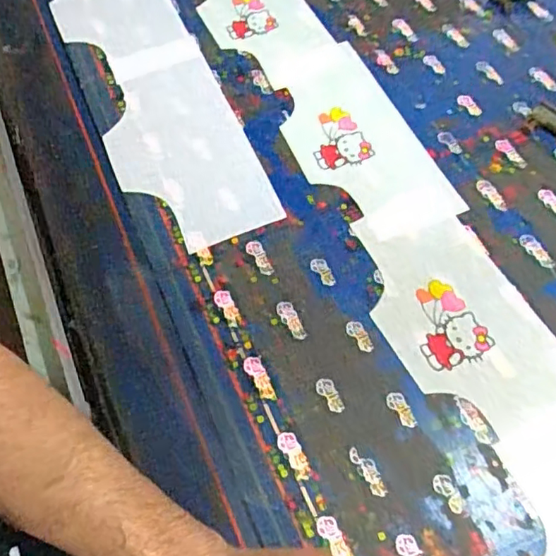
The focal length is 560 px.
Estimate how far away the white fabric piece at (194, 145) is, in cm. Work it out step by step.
Edges: (128, 56), (224, 240)
Actual size ≈ 24.2 cm
Size in pixels = √((224 - 128)² + (240 - 56)²) = 208 px
Depth = focal length × actual size / size in pixels = 560 × 24.2 / 208 = 65.2 cm
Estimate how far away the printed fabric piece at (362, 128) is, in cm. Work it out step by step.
Edges: (300, 65), (419, 228)
Actual size ≈ 22.9 cm
Size in pixels = √((419 - 300)² + (228 - 65)²) = 202 px
Depth = focal length × actual size / size in pixels = 560 × 22.9 / 202 = 63.5 cm
